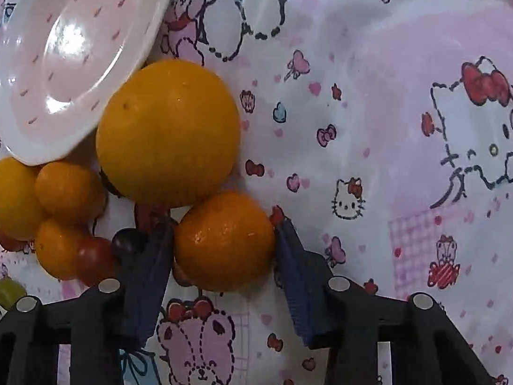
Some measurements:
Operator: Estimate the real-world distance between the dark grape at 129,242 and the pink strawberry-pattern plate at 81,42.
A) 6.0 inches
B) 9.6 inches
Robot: A)
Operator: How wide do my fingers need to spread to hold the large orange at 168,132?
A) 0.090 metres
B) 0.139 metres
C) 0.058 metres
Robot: C)
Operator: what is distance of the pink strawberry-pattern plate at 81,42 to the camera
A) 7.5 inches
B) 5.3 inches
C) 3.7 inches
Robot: A)
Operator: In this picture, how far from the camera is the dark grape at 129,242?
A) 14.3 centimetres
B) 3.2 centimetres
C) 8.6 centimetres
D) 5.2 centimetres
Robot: A)
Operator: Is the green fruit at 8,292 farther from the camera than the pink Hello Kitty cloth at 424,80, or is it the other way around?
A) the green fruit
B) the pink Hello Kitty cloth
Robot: A)
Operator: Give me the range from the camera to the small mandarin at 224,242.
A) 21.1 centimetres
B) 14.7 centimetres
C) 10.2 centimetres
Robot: C)
